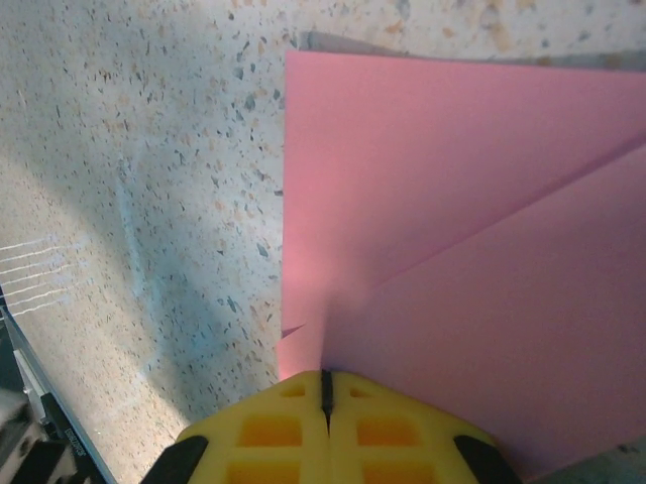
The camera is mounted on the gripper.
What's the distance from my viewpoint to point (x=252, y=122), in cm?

~8.9 centimeters

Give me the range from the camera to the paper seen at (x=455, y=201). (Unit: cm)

~6.0 centimeters

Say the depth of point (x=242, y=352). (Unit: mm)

~121 millimeters

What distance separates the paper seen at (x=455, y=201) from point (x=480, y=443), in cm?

~3.8 centimeters

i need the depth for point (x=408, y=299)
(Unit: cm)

~7.1 centimeters

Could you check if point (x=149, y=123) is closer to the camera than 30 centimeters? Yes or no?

Yes

